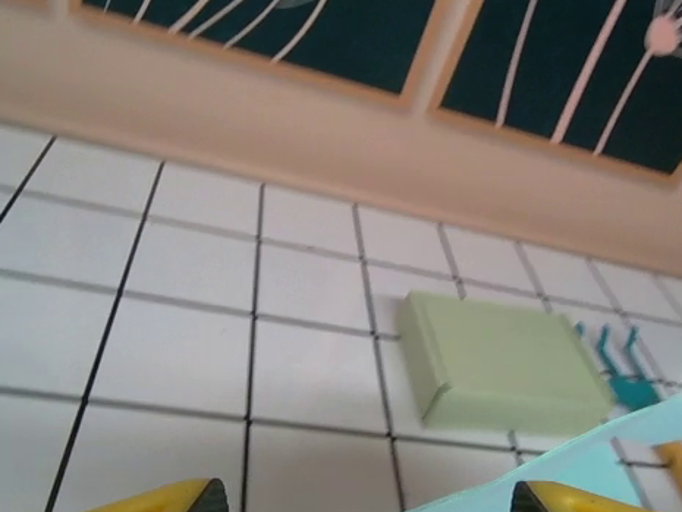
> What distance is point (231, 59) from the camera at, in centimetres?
Roughly 57.3 centimetres.
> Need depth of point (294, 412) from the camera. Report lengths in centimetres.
It's about 38.6 centimetres away.
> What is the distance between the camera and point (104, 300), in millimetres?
It's roughly 419 millimetres from the lens.
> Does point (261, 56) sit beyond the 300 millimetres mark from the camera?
yes
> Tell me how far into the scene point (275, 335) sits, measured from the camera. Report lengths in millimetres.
That's 440 millimetres.
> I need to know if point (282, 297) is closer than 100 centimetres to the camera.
yes
